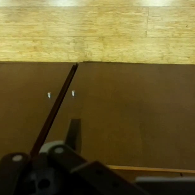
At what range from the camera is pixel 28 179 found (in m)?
0.11

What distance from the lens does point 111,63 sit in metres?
1.20

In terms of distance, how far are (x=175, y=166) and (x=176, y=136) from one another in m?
0.12

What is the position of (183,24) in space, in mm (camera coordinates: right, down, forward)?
(407, -347, 1106)

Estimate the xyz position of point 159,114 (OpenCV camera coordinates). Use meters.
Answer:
(0.203, 0.058, 0.756)

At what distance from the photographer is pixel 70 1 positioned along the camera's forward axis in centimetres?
109.2

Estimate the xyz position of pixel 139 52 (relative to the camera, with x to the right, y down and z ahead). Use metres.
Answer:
(0.215, -0.228, 1.184)

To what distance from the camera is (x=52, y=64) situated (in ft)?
3.95

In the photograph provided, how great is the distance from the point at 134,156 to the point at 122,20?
2.436 ft

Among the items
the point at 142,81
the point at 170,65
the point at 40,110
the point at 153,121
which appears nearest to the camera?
the point at 153,121

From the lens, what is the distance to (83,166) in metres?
0.10

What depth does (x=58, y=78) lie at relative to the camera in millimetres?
1033

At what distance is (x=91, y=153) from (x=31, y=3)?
2.755 feet

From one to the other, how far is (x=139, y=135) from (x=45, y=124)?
0.29 metres

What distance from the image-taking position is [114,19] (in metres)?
1.11

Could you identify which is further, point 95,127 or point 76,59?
point 76,59

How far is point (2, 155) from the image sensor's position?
1.941 ft

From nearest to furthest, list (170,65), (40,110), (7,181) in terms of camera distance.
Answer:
(7,181)
(40,110)
(170,65)

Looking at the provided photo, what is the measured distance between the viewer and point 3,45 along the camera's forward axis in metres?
1.22

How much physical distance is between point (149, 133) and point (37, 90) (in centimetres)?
48.3

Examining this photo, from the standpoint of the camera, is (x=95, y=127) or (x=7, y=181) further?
(x=95, y=127)

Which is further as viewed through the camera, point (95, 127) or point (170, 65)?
point (170, 65)

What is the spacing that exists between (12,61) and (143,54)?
0.69m
